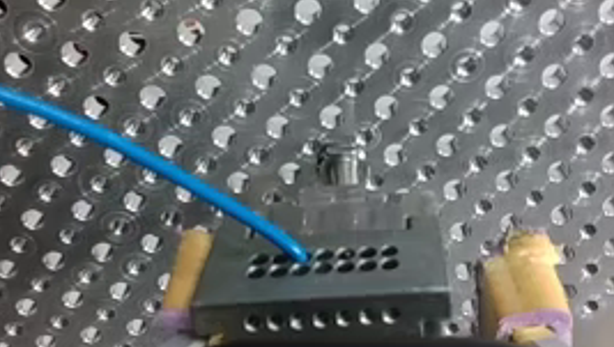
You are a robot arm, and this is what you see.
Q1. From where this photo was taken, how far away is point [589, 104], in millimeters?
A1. About 238 mm from the camera.

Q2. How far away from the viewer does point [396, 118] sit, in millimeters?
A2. I'd say 243 mm.

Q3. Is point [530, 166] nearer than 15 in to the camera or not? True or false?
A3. True.

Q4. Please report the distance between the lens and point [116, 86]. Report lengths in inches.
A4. It's about 9.5 in away.

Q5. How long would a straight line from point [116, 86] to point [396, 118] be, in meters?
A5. Estimated: 0.097 m.

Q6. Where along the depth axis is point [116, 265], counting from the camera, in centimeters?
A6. 28.0 cm from the camera.

